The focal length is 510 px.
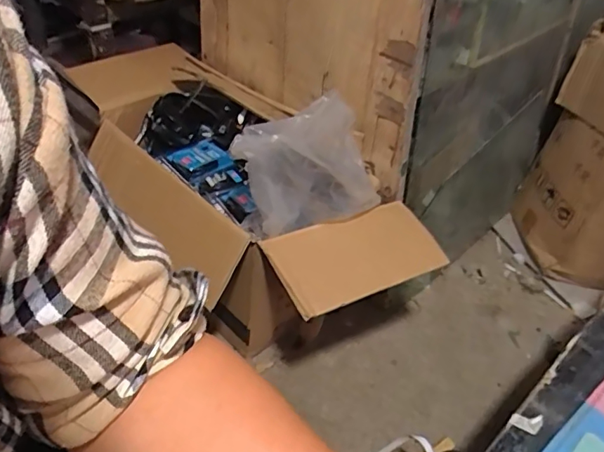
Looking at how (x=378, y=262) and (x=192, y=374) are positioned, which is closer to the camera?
(x=192, y=374)

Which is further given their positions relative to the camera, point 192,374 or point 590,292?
point 590,292

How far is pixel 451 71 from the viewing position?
2.723 ft

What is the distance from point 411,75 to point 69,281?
60.8 cm

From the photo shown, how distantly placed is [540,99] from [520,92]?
90 millimetres

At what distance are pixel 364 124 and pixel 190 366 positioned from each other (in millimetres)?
590

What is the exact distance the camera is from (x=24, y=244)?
0.692ft

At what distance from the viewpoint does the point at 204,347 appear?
12.31 inches

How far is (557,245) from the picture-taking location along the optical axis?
1102 mm

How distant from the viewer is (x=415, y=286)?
3.479 ft

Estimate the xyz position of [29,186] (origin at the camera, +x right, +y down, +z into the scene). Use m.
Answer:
(-0.107, -0.016, 0.200)

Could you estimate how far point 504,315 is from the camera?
1066 millimetres

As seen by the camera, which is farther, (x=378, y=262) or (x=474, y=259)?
(x=474, y=259)

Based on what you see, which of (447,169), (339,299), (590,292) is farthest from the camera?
(590,292)

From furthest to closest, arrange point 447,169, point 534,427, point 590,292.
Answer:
point 590,292 > point 447,169 > point 534,427

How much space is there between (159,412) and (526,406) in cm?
45.1

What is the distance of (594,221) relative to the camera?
101.7cm

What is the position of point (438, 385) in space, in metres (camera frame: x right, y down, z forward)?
(0.244, 0.286, 0.911)

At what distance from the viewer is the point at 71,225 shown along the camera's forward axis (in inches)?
9.11

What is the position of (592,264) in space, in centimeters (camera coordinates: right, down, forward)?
(60.4, 8.1, 105.9)

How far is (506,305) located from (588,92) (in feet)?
1.514

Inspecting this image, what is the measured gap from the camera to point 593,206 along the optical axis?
1.013 m

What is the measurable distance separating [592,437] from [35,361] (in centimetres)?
54.7
